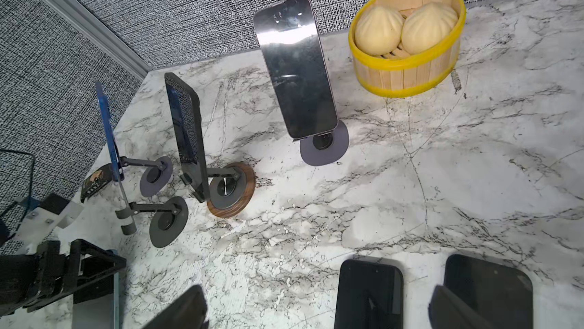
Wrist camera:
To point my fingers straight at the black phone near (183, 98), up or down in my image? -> Up.
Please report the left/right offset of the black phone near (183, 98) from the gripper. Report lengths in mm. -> 157 mm to the left.
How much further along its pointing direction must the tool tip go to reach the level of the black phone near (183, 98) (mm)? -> Approx. 204 mm.
